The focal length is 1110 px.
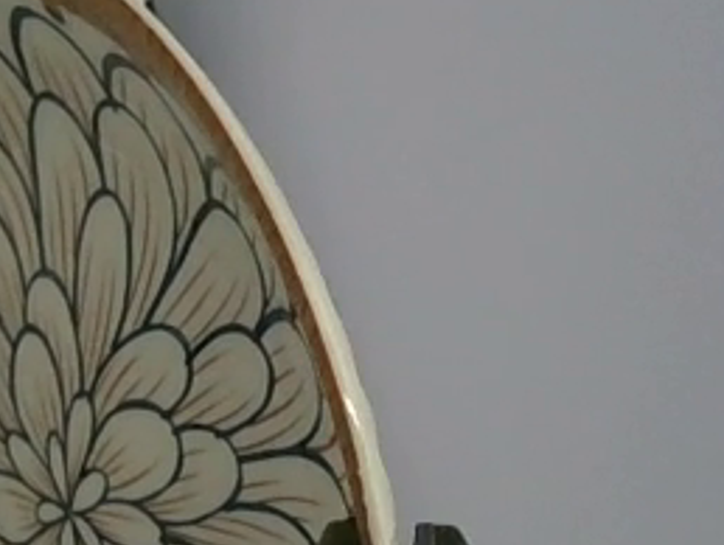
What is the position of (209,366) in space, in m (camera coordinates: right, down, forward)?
(-0.026, 0.016, 0.189)

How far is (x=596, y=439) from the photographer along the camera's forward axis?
453 mm

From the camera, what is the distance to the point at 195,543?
193 millimetres

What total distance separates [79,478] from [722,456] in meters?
0.297

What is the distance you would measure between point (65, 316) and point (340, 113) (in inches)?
12.94

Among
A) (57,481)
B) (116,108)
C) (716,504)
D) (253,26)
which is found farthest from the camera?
(253,26)

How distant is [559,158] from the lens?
465mm

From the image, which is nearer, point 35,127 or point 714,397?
point 35,127

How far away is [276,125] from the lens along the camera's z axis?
537mm

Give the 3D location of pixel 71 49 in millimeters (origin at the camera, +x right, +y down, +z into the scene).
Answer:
(-48, -36, 187)

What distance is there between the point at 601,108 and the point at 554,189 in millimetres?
38

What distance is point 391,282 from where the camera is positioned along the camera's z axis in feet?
1.650

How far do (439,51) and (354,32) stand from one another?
0.045 m

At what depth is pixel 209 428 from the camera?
0.624 ft

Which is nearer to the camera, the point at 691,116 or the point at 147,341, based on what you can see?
the point at 147,341

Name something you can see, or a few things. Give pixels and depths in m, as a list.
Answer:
- brown-rimmed plate [26,397]: 0.213 m

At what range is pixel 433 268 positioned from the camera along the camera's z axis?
493 mm

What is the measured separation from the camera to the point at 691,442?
1.422ft
